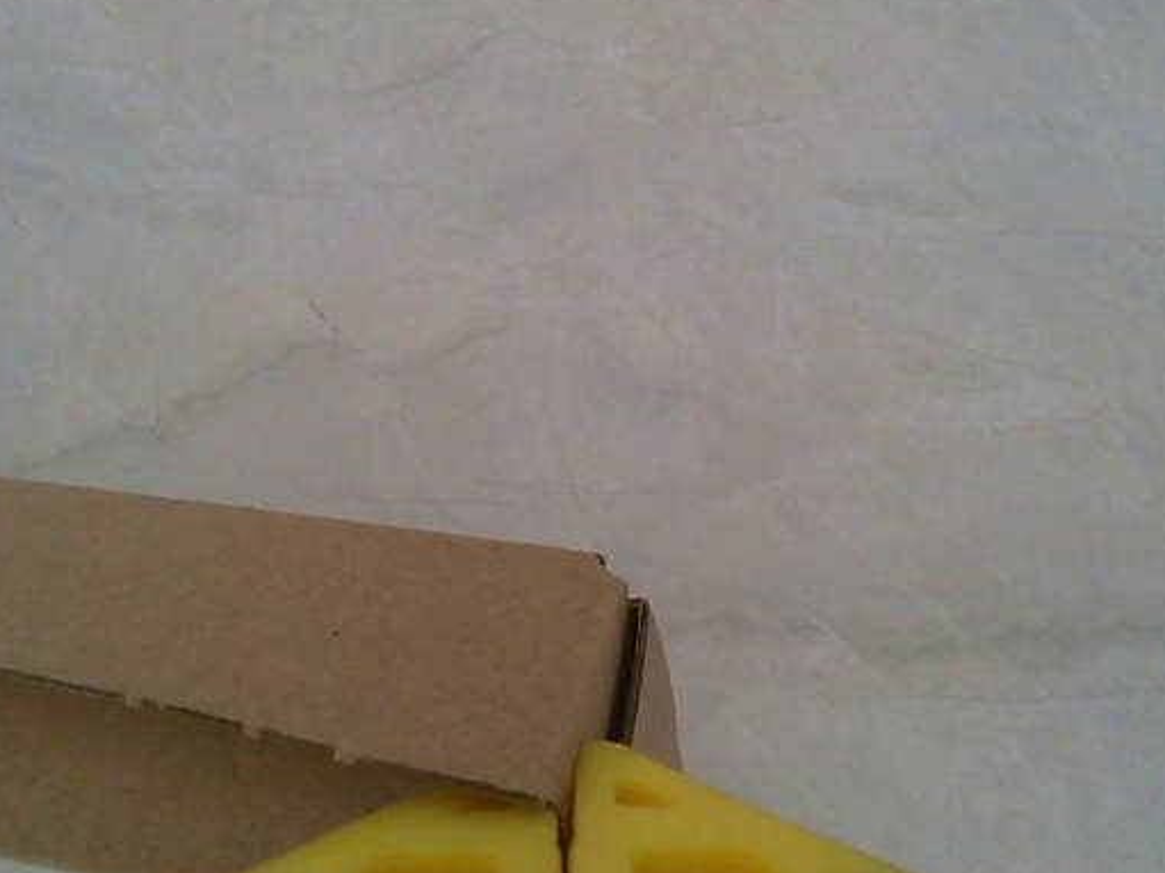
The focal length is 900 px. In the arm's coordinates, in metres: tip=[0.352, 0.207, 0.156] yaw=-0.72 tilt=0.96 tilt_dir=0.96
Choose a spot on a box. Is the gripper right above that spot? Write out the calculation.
Box: at (220, 641)
Spot straight below the gripper: (564, 799)
Offset right in the image ≈ -0.032 m
Offset up in the image ≈ 0.013 m
Image right, in the arm's axes = (cos(yaw), sin(yaw)) = (cos(-0.72), sin(-0.72)) = (0.752, -0.659)
Image up, in the arm's axes = (-sin(yaw), cos(yaw)) = (0.659, 0.752)
Move = offset right × image right + offset up × image up = -0.032 × (0.752, -0.659) + 0.013 × (0.659, 0.752) = (-0.015, 0.031) m
Target = tip + move = (0.352, 0.207) + (-0.015, 0.031) = (0.337, 0.238) m
Distance to move = √((-0.015)² + 0.031²) = 0.034 m
Lined up (within 0.02 m)? 0.034 ≥ 0.02, so no
